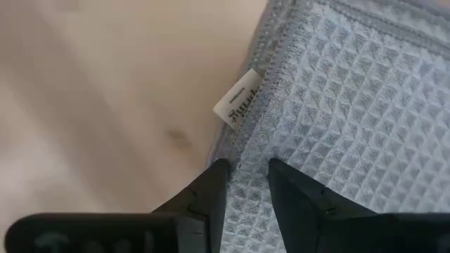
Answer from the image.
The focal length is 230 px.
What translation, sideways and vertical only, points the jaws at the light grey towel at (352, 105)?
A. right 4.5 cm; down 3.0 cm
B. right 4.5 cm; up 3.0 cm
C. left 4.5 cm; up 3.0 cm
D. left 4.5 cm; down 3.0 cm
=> B
